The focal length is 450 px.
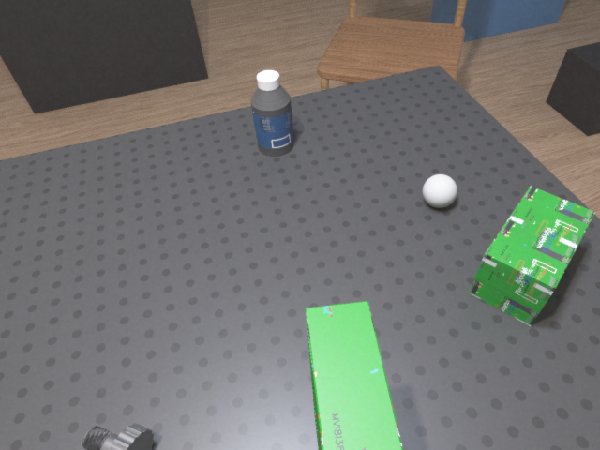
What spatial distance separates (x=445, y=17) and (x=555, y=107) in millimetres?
735

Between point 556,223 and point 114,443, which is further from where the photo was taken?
point 556,223

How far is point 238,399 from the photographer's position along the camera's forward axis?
1.411ft

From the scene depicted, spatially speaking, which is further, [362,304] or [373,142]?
[373,142]

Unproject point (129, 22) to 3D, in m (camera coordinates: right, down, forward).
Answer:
(-0.771, -0.915, 2.018)

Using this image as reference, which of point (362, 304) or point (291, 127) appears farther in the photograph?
point (291, 127)

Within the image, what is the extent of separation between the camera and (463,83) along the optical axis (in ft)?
7.089

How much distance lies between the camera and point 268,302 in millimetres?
501

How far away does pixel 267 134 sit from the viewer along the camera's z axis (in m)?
0.639

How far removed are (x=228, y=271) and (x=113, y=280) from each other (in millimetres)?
137

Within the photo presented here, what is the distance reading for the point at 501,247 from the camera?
44.4 cm

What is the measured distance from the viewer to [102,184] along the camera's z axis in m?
0.649

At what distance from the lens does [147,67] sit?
218.3cm

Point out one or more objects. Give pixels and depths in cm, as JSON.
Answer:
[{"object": "bottle", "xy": [272, 115], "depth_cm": 61.5}, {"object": "ball", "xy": [440, 190], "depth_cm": 55.1}, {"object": "box", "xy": [531, 254], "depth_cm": 43.7}, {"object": "bolt", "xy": [121, 442], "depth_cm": 36.4}]

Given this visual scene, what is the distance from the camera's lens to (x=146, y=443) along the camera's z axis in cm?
38.9

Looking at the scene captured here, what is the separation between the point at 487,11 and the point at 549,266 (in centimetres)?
234.9

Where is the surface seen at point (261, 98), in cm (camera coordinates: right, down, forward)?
(-5.3, -17.2, 60.7)

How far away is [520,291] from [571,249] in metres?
0.063
